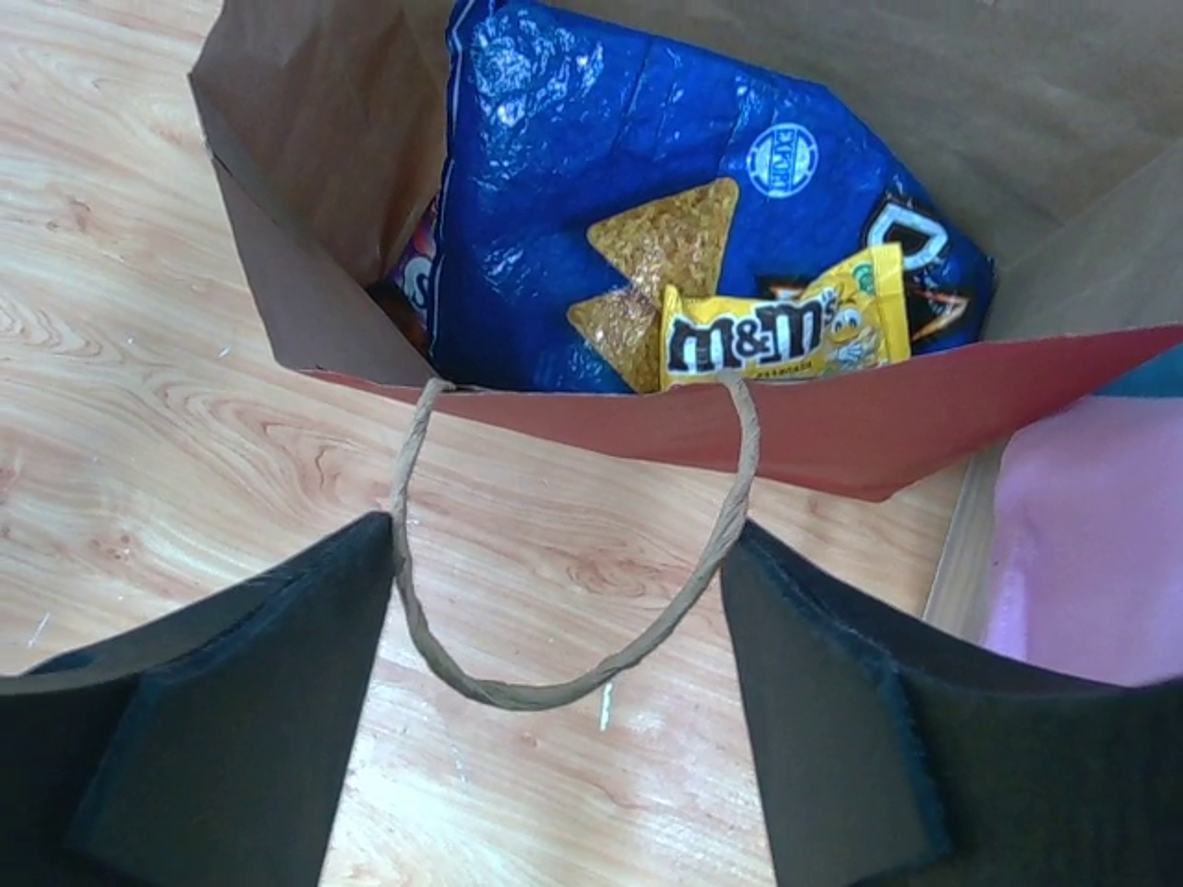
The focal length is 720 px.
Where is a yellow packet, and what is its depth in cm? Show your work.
Location: (843, 324)
Edge pixels: (661, 346), (903, 301)
Span in the image = √((903 - 661)² + (346 - 301)²) = 246 px
Physical span ≈ 11.0 cm
Depth = focal length × physical span / span in the image = 720 × 11.0 / 246 = 32.2 cm
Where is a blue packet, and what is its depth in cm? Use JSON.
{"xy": [585, 119], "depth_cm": 27.9}
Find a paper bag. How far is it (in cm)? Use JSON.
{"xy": [1032, 111], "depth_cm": 26.9}
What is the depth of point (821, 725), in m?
0.083
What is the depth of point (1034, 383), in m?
0.202
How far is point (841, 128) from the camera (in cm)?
29.2
